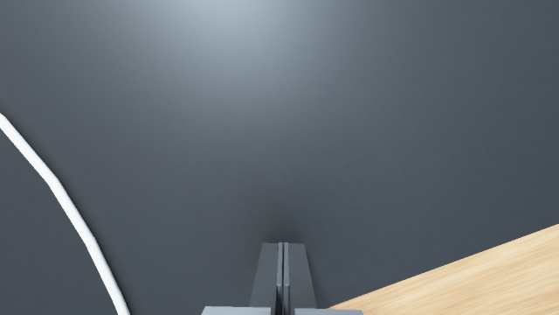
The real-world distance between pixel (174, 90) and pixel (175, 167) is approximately 3.4 cm.
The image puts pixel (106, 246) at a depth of 10.8 cm.
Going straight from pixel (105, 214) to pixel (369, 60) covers 13.5 cm.
